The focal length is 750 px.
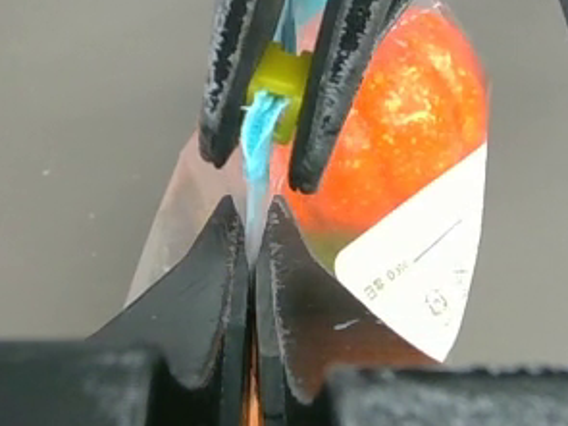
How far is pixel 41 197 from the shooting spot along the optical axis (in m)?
0.350

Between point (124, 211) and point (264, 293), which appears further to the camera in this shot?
point (124, 211)

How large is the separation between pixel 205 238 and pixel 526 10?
28.7 centimetres

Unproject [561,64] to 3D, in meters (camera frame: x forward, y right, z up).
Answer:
(0.345, 0.127, 0.068)

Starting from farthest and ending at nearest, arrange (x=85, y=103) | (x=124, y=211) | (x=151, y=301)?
(x=85, y=103)
(x=124, y=211)
(x=151, y=301)

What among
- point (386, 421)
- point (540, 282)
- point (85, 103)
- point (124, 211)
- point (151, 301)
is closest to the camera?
point (386, 421)

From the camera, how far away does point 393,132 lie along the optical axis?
181mm

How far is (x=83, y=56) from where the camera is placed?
37.9 centimetres

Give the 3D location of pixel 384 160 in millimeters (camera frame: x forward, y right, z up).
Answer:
(180, 24, 13)

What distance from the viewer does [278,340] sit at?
0.085 meters

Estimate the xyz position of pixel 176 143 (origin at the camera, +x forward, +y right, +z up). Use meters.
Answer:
(0.353, -0.051, 0.033)

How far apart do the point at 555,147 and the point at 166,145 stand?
0.175 metres

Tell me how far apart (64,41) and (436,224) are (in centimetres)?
27.4

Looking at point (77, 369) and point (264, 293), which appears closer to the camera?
point (77, 369)

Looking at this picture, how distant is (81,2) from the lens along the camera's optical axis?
39.4 centimetres

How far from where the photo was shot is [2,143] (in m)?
0.365

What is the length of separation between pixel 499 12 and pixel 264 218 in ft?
0.898

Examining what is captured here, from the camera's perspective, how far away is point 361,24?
0.329 feet

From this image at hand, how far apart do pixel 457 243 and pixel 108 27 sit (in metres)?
0.267

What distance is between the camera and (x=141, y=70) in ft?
1.219

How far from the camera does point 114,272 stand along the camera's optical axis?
33.1 cm

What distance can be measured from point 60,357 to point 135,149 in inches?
12.86

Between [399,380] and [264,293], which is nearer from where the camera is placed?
[399,380]
